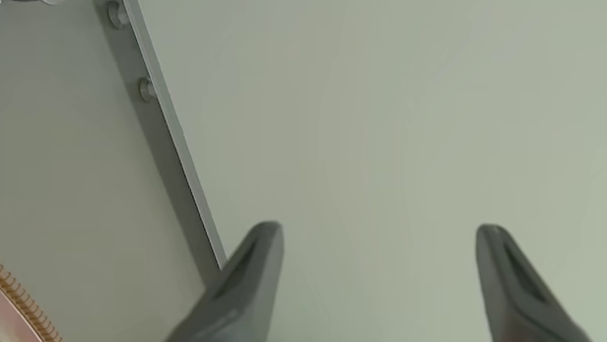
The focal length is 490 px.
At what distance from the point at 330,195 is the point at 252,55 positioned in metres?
0.224

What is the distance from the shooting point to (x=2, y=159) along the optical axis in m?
0.561

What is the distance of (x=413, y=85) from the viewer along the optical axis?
59.8cm

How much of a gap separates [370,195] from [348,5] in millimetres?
263

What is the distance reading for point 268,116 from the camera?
26.78 inches

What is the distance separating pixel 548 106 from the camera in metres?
0.559

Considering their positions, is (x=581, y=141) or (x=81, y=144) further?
(x=81, y=144)

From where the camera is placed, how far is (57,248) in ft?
2.033

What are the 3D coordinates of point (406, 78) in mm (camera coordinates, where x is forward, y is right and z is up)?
(597, 130, 116)

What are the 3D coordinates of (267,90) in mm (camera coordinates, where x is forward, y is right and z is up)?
(661, -45, 107)

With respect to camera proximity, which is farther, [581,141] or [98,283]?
[98,283]

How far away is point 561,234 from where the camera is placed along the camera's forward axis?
2.091ft

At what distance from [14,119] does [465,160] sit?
544 millimetres

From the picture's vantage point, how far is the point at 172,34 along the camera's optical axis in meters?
0.658

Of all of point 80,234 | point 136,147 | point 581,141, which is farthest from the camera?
point 136,147

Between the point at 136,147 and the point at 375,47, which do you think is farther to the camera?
the point at 136,147

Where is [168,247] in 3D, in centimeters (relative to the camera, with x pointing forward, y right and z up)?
(83.1, -22.3, -13.0)

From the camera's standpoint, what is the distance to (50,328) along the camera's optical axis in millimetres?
417

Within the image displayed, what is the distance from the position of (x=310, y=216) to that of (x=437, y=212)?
0.194 metres

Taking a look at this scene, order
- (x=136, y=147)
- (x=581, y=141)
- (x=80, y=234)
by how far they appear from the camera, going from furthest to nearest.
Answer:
(x=136, y=147) → (x=80, y=234) → (x=581, y=141)

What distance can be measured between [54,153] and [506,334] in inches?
25.51

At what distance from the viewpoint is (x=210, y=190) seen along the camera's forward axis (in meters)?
0.774

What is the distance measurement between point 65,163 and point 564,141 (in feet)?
2.067
